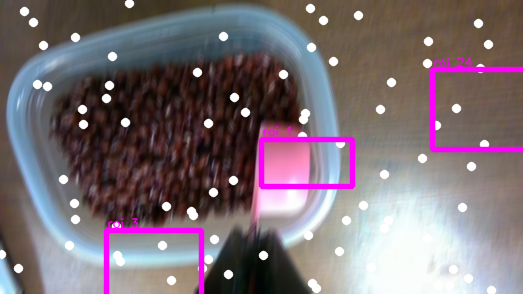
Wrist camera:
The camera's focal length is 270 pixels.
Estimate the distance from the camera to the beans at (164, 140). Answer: About 157 mm
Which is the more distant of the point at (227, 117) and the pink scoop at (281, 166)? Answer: The point at (227, 117)
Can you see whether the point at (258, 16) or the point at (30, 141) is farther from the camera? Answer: The point at (30, 141)
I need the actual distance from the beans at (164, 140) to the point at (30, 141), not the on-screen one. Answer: About 67 mm
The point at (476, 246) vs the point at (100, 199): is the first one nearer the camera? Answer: Nope
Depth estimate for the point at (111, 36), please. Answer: About 121 mm
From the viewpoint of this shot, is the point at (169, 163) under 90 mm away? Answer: Nope
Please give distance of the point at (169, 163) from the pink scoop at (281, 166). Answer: About 81 mm
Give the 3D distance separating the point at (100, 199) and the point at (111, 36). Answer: About 95 mm
